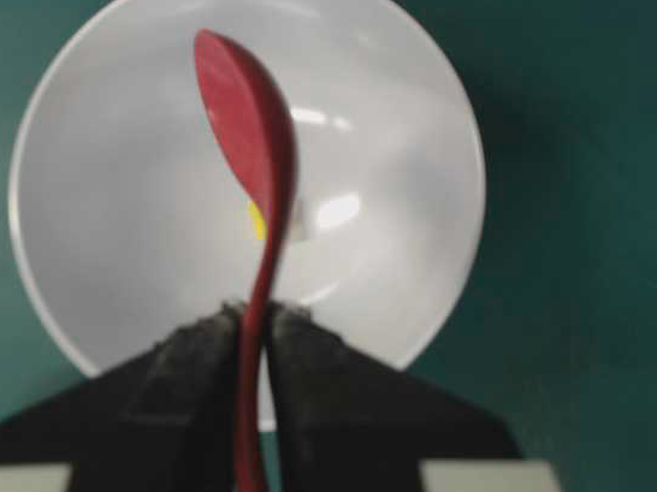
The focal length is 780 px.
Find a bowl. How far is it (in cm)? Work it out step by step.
Location: (392, 147)
Edge pixels: (9, 185), (484, 172)
Span in pixels = √((484 − 9)² + (185 − 172)²) = 475 px
Real span ≈ 14.9 cm
Depth = focal length × real span ÷ span in pixels = 780 × 14.9 ÷ 475 = 24.5 cm
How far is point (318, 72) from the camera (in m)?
0.279
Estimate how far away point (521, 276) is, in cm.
28.9
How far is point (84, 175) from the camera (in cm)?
27.4
